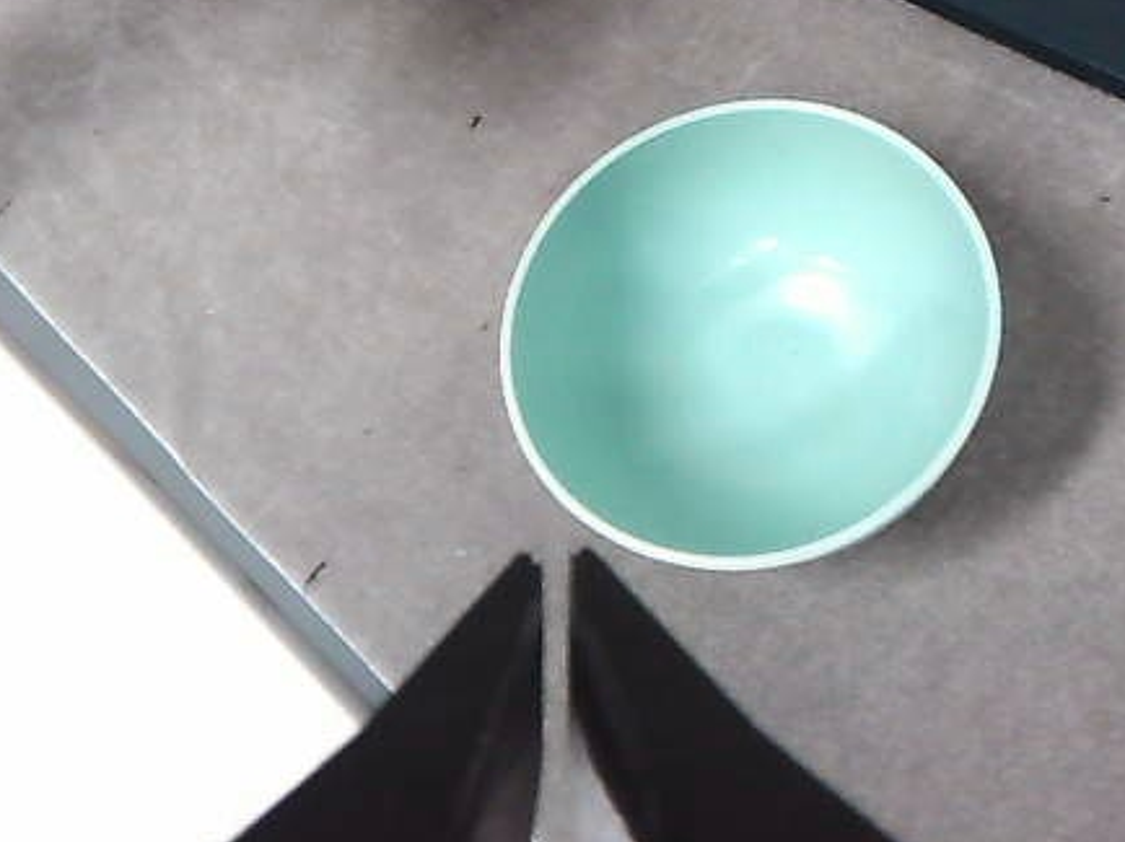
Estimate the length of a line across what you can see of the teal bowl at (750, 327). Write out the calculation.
True span: about 12.1 cm
Opposite edges: (501, 335), (999, 335)
Apparent span = 999 - 501 = 498 px
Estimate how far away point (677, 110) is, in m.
0.374
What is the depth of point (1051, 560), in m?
0.285
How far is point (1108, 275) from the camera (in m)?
0.306
